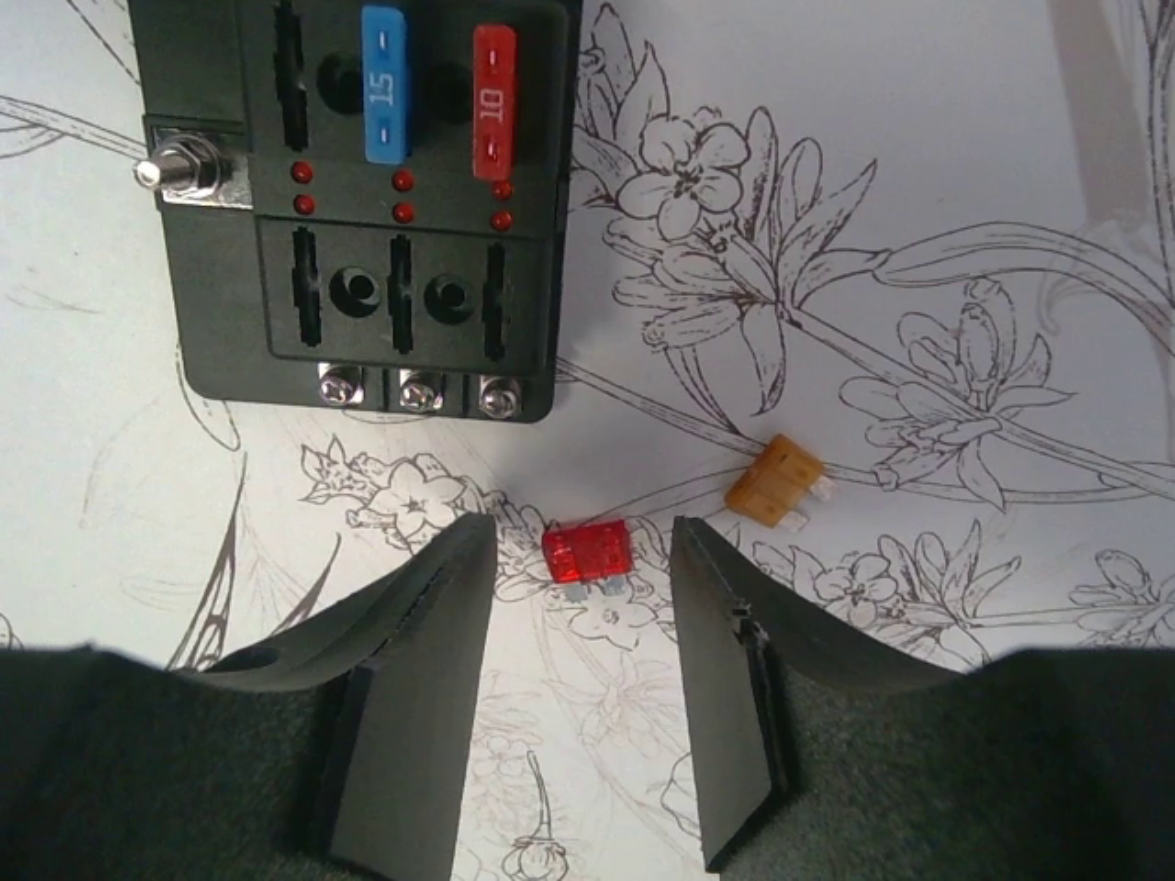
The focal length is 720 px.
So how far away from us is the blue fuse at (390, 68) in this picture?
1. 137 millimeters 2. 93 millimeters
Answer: 2
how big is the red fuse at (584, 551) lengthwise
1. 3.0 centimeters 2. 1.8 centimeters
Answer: 2
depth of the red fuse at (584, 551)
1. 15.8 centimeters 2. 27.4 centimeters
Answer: 1
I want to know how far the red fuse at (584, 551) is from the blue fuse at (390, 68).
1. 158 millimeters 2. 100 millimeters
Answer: 2
